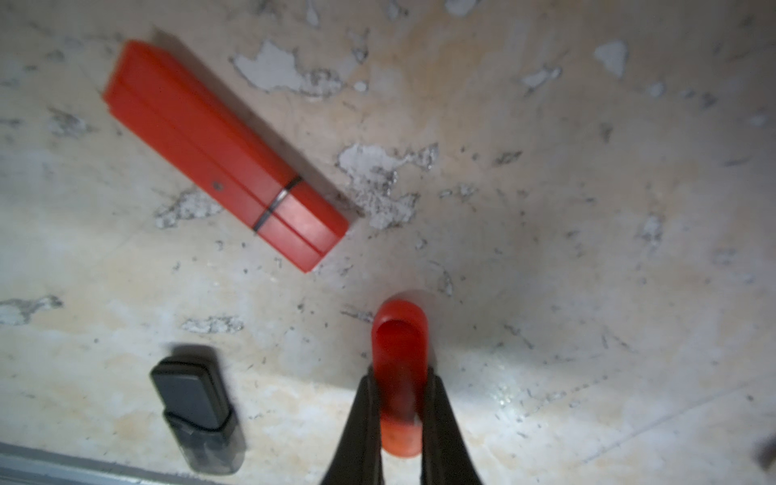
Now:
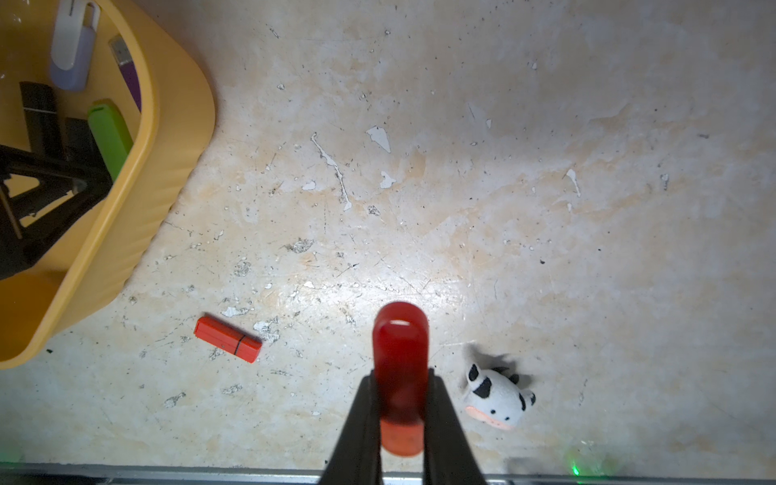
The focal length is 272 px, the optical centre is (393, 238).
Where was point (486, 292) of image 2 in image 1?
out of view
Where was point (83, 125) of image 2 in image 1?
moved
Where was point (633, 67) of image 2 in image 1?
out of view
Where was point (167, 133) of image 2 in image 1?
out of view
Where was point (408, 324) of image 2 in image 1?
moved
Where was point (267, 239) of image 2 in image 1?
out of view
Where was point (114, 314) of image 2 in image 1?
out of view
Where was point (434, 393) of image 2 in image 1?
on the gripper
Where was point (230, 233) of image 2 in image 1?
out of view
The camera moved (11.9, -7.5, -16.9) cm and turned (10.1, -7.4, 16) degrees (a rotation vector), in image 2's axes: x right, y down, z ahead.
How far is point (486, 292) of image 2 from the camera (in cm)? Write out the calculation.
Same point in image 1: out of view, so can't triangulate
Depth: about 22.1 cm
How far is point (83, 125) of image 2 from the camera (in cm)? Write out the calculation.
Same point in image 1: it moved, so can't triangulate
Depth: about 19.8 cm
